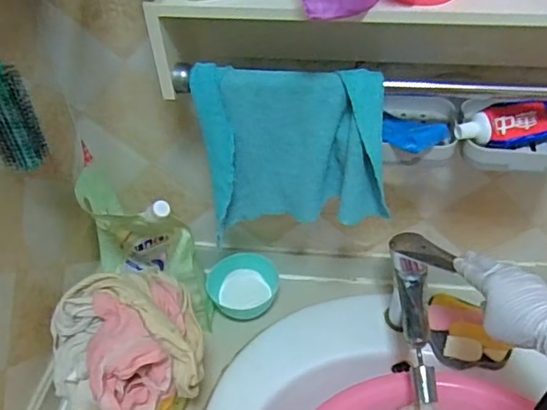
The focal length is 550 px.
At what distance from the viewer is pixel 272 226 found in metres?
0.824

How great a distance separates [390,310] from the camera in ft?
2.535

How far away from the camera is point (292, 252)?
82.9cm

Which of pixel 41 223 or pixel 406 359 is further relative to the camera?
pixel 406 359

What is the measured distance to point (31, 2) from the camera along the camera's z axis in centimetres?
60.1

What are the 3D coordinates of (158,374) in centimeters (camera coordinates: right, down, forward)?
(-11.7, 17.3, 56.4)

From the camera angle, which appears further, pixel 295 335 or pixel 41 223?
pixel 295 335

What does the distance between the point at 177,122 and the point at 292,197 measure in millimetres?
187

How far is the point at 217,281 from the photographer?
31.80 inches

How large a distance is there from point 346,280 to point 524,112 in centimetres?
38.3

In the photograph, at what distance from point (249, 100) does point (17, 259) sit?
1.039ft

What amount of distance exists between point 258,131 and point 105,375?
0.283 metres

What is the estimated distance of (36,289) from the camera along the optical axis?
66.7 cm

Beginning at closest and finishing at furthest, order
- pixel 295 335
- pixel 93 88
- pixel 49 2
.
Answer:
1. pixel 49 2
2. pixel 93 88
3. pixel 295 335

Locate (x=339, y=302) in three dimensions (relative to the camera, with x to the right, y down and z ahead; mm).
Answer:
(97, 142, 795)

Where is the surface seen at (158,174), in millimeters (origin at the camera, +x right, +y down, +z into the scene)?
(-160, -43, 775)

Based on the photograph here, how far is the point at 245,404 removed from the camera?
2.330 feet

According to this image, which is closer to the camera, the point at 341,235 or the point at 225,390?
the point at 225,390

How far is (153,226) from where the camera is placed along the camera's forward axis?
64.1 centimetres

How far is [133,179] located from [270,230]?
0.212 meters

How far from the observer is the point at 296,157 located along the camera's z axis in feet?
1.928

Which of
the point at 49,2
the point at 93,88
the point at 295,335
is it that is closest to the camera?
the point at 49,2

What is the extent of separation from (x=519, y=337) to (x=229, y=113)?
0.347 m
